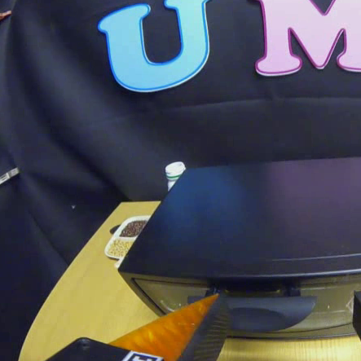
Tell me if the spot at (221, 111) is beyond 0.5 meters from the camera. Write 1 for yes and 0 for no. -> 1
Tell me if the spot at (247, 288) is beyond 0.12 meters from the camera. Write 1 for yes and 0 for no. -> 1
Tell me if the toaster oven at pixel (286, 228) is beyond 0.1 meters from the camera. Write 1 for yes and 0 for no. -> 1
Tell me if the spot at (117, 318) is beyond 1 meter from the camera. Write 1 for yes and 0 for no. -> 0
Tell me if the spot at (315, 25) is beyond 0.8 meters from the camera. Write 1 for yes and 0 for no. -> 0
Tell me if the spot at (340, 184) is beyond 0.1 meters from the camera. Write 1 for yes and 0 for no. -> 1
